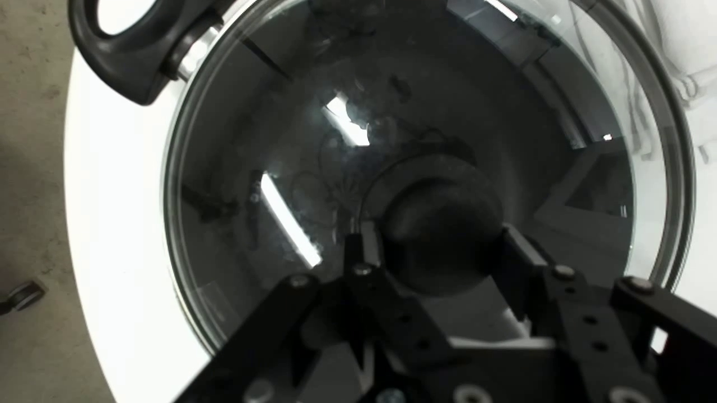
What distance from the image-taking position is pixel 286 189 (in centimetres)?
19.9

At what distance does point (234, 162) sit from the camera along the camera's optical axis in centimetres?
20.2

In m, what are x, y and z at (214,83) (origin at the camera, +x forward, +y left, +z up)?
(0.198, 0.070, 0.058)

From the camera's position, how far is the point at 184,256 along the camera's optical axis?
20.2 centimetres

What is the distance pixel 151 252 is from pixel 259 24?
0.675 ft

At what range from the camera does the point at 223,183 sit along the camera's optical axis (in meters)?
0.204

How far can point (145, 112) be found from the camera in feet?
0.986

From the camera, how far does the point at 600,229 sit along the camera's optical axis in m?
0.203

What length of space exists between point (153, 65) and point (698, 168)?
382 millimetres

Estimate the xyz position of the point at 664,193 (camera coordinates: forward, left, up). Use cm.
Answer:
(19.9, -14.7, 0.5)

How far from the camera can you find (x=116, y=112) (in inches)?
11.82

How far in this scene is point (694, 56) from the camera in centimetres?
27.0

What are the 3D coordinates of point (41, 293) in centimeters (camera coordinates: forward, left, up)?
(104.1, 80.6, -22.7)

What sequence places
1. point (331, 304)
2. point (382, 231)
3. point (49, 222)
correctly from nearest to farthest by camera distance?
point (331, 304) → point (382, 231) → point (49, 222)

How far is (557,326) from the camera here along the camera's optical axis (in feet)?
0.330

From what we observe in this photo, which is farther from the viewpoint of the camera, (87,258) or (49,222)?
(49,222)

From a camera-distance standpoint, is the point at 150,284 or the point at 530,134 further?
the point at 150,284

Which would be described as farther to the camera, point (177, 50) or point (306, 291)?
point (177, 50)

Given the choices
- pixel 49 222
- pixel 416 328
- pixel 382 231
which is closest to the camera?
pixel 416 328

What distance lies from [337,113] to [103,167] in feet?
0.696

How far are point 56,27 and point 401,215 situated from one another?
1.186 m

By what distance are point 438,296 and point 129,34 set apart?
0.182 m

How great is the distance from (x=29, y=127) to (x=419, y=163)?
1.192m
